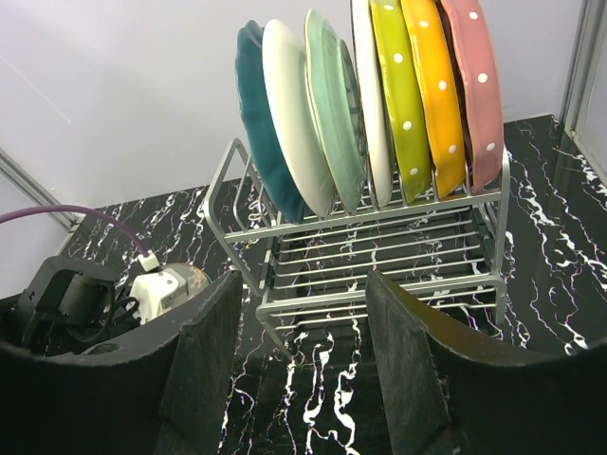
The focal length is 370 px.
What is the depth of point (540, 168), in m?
0.61
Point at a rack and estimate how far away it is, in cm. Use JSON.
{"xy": [437, 246], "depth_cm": 56.6}
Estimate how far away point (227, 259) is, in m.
0.69
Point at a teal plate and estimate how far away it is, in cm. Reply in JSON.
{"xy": [266, 152], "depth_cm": 31.5}
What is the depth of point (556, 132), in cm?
65.3
